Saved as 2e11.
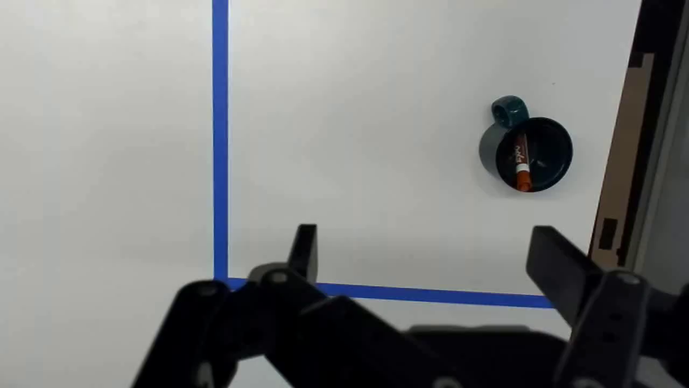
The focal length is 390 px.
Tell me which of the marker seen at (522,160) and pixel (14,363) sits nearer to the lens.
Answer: the marker seen at (522,160)
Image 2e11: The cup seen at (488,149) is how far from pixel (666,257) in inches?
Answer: 41.7 in
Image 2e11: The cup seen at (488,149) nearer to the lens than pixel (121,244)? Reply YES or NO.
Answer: YES
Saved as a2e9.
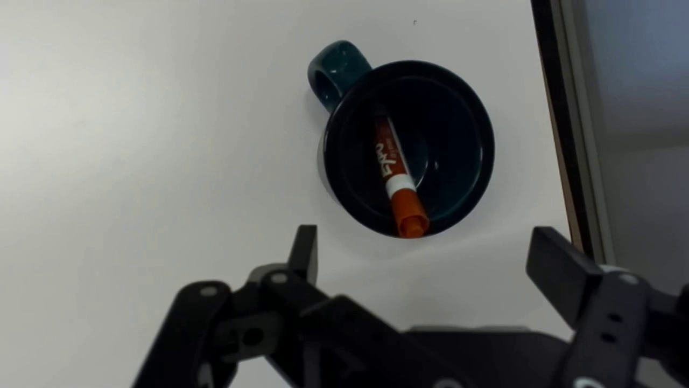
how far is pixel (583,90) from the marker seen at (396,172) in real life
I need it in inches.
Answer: 42.6 in
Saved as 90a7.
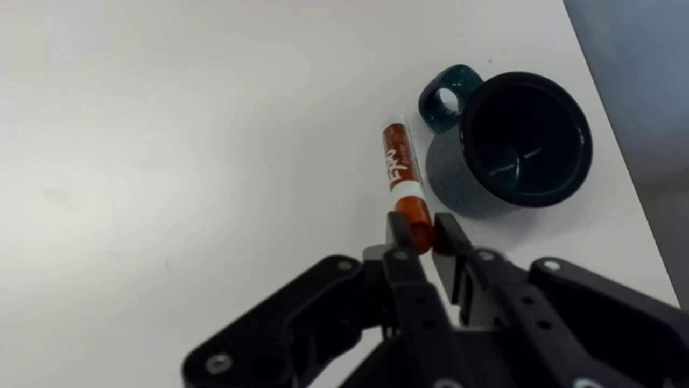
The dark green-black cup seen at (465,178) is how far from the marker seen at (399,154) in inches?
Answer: 3.7 in
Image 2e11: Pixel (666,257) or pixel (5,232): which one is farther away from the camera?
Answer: pixel (666,257)
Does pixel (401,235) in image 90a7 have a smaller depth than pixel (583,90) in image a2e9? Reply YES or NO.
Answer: YES
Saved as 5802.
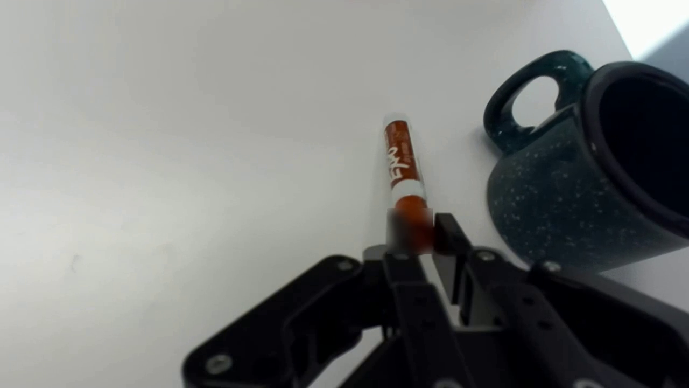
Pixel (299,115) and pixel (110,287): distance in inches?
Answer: 5.7 in
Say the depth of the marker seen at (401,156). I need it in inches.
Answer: 8.6 in
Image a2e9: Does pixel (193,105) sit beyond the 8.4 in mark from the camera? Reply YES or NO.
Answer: YES
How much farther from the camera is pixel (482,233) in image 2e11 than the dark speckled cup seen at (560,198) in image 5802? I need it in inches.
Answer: 17.7 in
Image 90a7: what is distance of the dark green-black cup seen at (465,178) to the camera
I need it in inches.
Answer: 11.5 in
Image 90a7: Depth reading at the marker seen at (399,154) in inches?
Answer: 8.7 in
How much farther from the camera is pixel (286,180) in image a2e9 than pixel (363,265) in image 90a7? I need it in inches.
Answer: 7.0 in
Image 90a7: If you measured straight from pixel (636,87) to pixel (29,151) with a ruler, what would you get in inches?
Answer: 50.8 in
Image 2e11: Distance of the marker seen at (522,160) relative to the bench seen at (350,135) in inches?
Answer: 10.0 in
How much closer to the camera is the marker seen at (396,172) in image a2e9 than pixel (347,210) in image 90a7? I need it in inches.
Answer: 4.3 in
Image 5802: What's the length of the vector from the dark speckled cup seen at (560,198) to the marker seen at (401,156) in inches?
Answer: 3.4 in
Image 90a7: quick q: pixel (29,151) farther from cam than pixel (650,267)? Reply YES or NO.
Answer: NO
